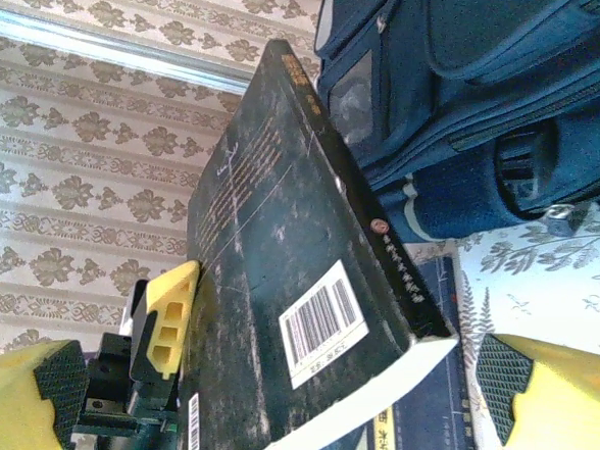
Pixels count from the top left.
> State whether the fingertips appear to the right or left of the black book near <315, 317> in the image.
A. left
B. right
A.
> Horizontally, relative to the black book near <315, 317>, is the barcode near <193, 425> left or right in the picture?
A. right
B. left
B.
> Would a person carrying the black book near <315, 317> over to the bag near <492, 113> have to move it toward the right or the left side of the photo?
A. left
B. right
B.
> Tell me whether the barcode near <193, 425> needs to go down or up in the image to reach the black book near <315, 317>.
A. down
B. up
B.
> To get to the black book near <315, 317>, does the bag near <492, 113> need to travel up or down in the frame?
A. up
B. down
B.
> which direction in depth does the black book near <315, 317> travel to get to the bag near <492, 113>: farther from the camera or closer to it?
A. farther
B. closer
A.
